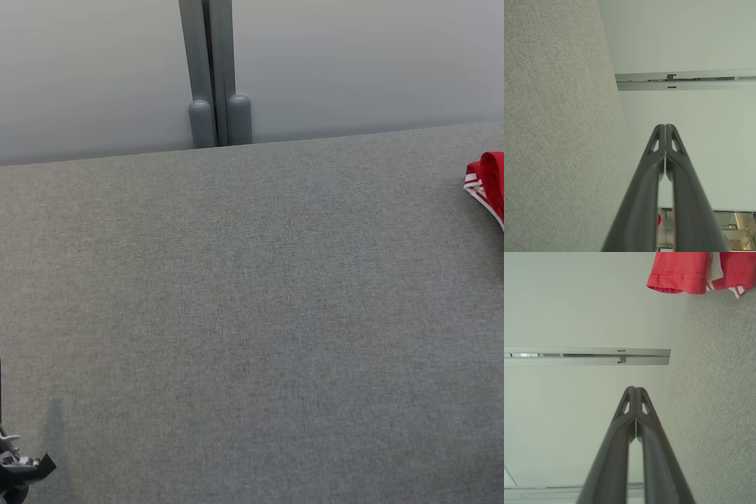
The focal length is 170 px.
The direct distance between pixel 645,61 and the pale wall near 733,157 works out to 63.2 centimetres.
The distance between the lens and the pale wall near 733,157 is 78.3 centimetres.
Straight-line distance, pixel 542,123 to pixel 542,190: 7.0 centimetres.
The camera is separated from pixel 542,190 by 19.2 centimetres.
